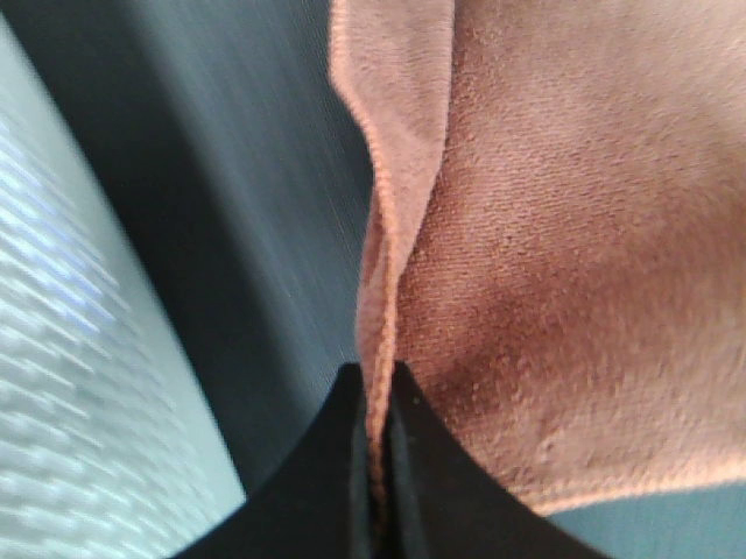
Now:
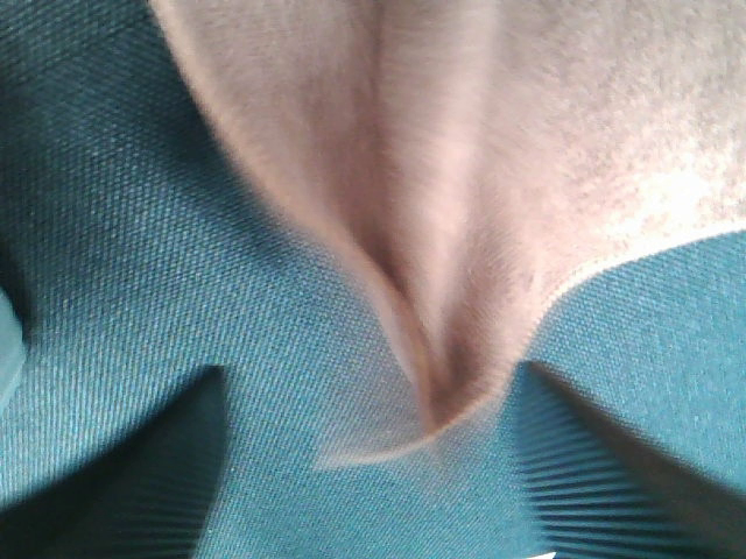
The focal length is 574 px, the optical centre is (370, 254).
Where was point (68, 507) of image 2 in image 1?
on the gripper
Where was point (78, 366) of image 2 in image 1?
out of view
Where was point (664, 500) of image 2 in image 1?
on the gripper
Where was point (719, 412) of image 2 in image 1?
out of view
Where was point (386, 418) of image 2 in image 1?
out of view
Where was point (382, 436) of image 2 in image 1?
out of view
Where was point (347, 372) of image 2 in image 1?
out of view
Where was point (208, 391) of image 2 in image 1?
on the gripper
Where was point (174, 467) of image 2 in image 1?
on the gripper
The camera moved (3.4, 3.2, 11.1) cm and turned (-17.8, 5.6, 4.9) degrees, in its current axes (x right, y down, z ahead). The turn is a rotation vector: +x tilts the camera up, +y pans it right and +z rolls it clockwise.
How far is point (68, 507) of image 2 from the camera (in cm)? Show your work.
In image 1: it moves with the camera, so can't triangulate
Estimated depth ~ 6.9 cm
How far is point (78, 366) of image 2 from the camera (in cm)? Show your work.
In image 1: out of view, so can't triangulate
Estimated depth ~ 18.6 cm
